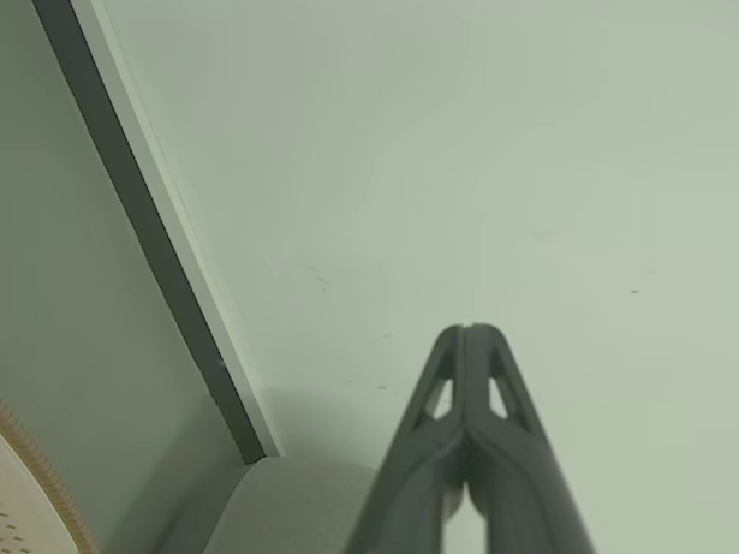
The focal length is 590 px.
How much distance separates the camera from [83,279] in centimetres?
68.0

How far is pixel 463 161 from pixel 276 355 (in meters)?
0.350

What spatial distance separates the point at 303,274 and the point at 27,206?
0.277 m

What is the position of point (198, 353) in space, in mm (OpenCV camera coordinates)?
(-218, 102, 792)

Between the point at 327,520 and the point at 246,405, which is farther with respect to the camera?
the point at 246,405

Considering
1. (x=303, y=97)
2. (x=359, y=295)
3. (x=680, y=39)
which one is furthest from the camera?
(x=359, y=295)

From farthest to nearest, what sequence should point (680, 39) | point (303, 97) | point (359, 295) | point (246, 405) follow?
1. point (246, 405)
2. point (359, 295)
3. point (303, 97)
4. point (680, 39)

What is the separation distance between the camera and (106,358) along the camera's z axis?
70.1cm

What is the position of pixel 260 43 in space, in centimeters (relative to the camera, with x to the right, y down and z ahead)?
(-10.0, -22.0, 58.6)

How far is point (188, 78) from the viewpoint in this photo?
61.5 centimetres

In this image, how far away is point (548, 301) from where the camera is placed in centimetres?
66.8

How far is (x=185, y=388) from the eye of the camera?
830mm

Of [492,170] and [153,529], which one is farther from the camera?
[153,529]

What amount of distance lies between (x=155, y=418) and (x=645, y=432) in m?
0.631

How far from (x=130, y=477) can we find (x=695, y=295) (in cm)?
70.0

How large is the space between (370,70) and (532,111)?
0.162 metres

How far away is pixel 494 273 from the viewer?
2.175ft

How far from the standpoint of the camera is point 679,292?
63.0 cm

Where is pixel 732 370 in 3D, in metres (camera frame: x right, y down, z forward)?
(0.440, 0.112, 0.640)

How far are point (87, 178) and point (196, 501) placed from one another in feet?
1.421

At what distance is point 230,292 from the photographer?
2.405 ft

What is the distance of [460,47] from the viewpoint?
55.5 cm
